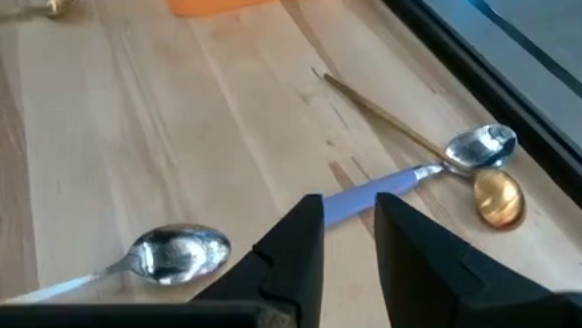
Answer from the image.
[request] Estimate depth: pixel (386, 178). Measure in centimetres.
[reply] about 28.2 centimetres
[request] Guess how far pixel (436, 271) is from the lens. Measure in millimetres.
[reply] about 67 millimetres
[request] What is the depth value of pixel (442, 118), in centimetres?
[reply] about 32.1 centimetres
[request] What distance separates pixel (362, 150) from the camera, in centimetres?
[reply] about 30.0 centimetres
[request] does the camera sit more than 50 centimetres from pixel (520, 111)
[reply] nope
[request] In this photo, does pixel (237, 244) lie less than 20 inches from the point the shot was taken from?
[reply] yep
